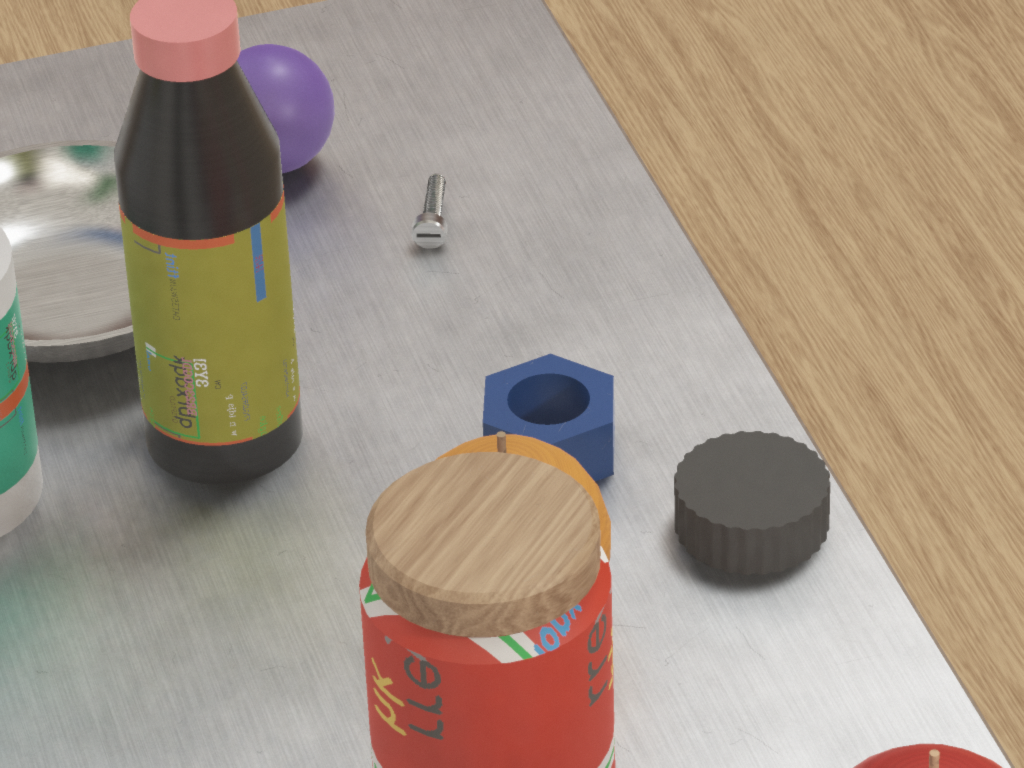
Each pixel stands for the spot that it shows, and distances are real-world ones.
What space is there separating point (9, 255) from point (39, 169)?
156 millimetres

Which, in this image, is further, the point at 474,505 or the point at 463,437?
the point at 463,437

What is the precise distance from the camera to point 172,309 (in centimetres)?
114.1

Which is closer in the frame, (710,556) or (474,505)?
(474,505)

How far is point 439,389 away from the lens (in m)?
1.213

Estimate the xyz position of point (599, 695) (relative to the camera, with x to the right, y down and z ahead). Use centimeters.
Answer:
(2.3, 8.1, 102.7)

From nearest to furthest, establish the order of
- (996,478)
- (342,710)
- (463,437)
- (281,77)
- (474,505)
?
(474,505) → (342,710) → (463,437) → (281,77) → (996,478)

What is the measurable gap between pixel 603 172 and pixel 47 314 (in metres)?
0.192

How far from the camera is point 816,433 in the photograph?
7.930 feet

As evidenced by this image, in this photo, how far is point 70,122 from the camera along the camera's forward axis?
1334 mm

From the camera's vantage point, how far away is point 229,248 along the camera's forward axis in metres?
1.128

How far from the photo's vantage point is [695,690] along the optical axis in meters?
1.102

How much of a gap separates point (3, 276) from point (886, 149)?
1.588 metres

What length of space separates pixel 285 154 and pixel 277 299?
142 millimetres

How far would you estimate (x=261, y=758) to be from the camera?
3.561 feet

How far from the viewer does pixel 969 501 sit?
7.747 feet

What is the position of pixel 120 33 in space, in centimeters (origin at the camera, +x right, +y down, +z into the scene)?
(-27.7, -24.8, 279.7)
